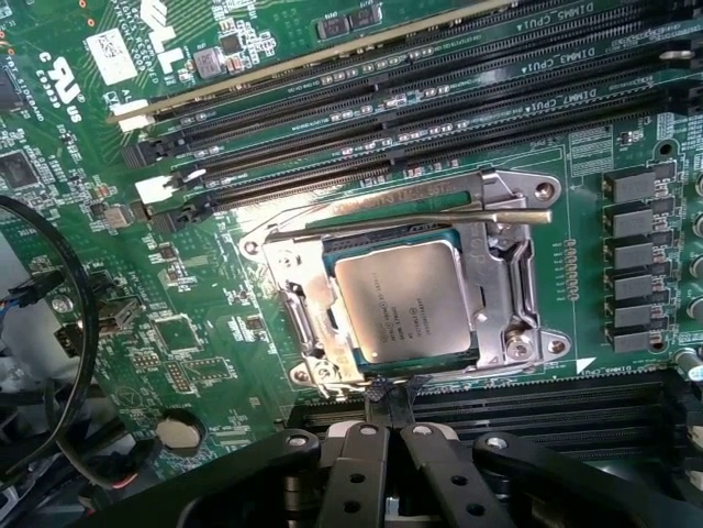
**Tell which is farther away: the cpu at 415,303 or the spot at pixel 226,336.**
The spot at pixel 226,336.

**The spot at pixel 435,201 is less than 0.07 m from camera, true?**
Nope.

**Tell me the distance from the camera to the spot at pixel 120,432. [meters] Roughly is fine.**
Around 0.21 m.

**Say the depth of the spot at pixel 562,213. [meters] Roughly is fine.**
Around 0.13 m.

**Distance, the cpu at 415,303 to the spot at pixel 226,336? [meters] Roughly is fine.**
Around 0.08 m.

**Any idea how far the spot at pixel 88,204 is from the spot at pixel 562,213? [meters] Roughly is fine.**
Around 0.16 m.

**Estimate the distance from the camera to the spot at pixel 674,492. [meters] Roughly is fine.**
Around 0.16 m.

**Is the spot at pixel 321,314 in excess of 0.061 m from the lens?**
Yep.

